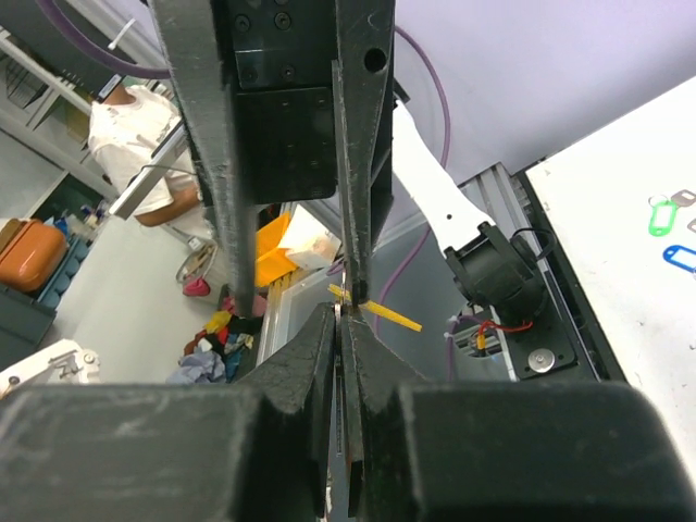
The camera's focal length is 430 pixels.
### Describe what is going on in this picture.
A dark gripper is seen up close, with a thin yellow strip near its jaws. Behind it are a white and black robot arm, a white tabletop with a few colored tags, and a cluttered room. A person in a light shirt is at the upper left, and there is a pile of colorful cloth on the floor.

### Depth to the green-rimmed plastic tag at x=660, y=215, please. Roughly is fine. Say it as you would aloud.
Fifty centimetres.

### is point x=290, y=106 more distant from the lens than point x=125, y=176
No.

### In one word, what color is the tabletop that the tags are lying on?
White

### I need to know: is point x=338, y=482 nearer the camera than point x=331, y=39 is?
No.

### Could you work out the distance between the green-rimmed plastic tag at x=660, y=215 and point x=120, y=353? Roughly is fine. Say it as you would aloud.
Two hundred thirty-five centimetres.

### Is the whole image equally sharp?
No, part of the gripper on the left looks blurry while other areas are clearer.

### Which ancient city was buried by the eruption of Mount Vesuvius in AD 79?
Pompeii

